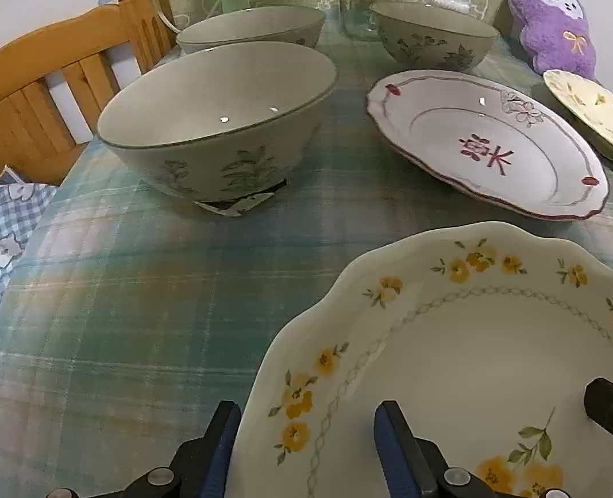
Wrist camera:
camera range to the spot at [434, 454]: 0.08 m
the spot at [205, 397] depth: 0.14 m
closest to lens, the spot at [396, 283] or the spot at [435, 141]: the spot at [396, 283]
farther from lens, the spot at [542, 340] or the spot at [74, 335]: the spot at [74, 335]
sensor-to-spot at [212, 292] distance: 0.17 m
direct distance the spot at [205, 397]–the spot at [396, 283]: 0.09 m
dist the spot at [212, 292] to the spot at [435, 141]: 0.18 m
